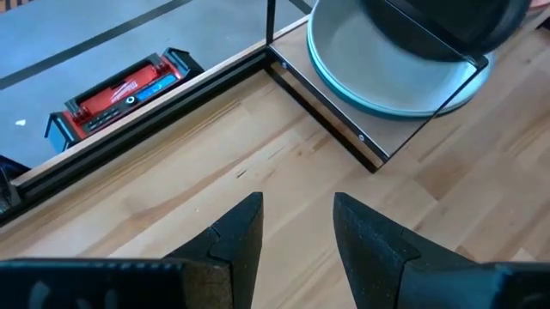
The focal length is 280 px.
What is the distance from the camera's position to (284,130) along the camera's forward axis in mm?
351

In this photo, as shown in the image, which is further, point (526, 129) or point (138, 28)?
point (138, 28)

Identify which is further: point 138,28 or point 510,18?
point 138,28

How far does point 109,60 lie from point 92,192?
152.7 cm

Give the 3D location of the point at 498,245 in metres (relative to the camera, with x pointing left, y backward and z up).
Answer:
(-0.241, -0.300, -0.096)

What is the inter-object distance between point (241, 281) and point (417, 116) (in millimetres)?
256

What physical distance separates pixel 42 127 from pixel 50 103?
0.14 m

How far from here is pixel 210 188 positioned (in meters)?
0.32

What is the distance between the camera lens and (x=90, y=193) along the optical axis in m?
0.31

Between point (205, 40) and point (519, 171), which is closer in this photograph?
point (519, 171)

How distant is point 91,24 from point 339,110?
6.341 feet

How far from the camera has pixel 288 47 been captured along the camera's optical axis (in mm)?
347

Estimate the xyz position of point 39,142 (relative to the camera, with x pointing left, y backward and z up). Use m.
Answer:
(1.128, -1.305, 0.070)

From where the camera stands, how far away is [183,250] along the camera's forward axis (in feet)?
0.21

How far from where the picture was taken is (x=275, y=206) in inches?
12.21

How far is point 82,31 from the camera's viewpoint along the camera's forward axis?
5.326 feet

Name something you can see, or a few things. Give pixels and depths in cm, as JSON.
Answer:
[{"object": "shelf", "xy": [397, 132], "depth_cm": 29.9}]

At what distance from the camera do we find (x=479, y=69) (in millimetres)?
170
